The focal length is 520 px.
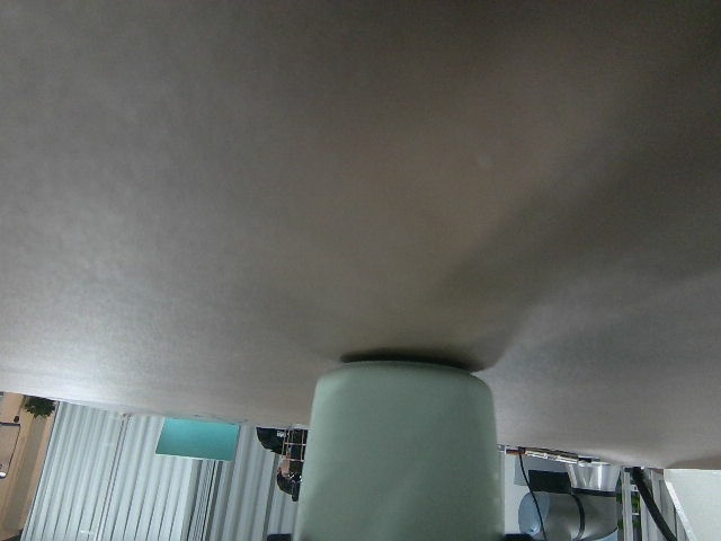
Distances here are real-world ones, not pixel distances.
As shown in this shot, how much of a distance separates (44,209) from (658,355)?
0.13m

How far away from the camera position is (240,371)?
0.22 m

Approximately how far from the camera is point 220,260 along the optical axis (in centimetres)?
8.6

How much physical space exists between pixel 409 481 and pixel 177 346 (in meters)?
0.09

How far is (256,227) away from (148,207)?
0.01 meters

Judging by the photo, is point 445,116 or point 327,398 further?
point 327,398

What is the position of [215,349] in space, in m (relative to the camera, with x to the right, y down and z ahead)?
(-0.049, 0.026, 0.176)

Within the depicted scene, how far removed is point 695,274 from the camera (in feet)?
0.24

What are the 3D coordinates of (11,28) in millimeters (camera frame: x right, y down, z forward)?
(-26, -18, 39)

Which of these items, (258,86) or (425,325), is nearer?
(258,86)

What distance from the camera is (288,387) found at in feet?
0.86

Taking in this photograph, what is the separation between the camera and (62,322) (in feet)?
0.51

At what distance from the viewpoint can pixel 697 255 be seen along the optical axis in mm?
66

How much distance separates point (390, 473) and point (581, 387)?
7.5 centimetres

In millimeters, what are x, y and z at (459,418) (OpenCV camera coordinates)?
(29, 43, 156)

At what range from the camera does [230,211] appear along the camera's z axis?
0.07m

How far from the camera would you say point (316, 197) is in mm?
61

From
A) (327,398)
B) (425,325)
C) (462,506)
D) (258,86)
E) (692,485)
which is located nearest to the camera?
(258,86)

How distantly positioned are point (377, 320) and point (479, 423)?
0.07 m

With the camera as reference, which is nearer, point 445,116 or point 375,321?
point 445,116

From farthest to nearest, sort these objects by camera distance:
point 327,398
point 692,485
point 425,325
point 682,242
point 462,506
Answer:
1. point 692,485
2. point 327,398
3. point 462,506
4. point 425,325
5. point 682,242

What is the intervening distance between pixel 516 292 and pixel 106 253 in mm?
69

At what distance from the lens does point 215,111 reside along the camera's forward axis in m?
0.05
